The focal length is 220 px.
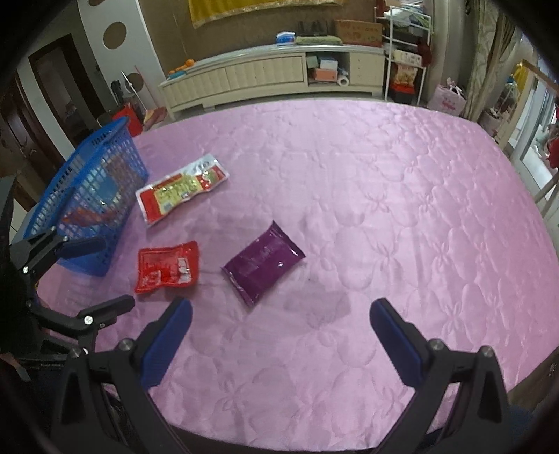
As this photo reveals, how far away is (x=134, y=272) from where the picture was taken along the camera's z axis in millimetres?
221

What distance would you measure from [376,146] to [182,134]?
1.225 feet

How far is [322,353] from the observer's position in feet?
0.518

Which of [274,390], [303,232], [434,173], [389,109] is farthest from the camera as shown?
[389,109]

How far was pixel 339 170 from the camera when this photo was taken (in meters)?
0.263

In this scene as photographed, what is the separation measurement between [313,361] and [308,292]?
0.208ft

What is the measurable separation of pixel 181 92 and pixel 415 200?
62.73 inches

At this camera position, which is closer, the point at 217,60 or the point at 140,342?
the point at 140,342

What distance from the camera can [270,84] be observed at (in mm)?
1145

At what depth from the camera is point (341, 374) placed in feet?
0.479

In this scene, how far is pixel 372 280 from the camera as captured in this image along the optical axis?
0.185 metres

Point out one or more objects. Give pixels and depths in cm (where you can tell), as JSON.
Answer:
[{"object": "white rack", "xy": [405, 49]}, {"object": "blue mesh basket", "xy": [87, 196]}, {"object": "purple packet", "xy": [263, 266], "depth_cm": 20.5}, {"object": "low cream cabinet", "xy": [273, 77], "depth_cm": 110.0}, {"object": "small red pouch", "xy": [167, 266], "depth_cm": 21.3}]

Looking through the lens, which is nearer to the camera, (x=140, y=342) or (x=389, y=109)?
(x=140, y=342)

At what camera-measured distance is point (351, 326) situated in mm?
166

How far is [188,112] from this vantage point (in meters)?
1.338

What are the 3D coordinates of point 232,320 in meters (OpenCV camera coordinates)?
(-0.045, 0.077, 0.183)

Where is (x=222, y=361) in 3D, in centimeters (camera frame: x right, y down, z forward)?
(-5.3, 11.1, 16.3)

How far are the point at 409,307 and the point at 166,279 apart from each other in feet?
0.807
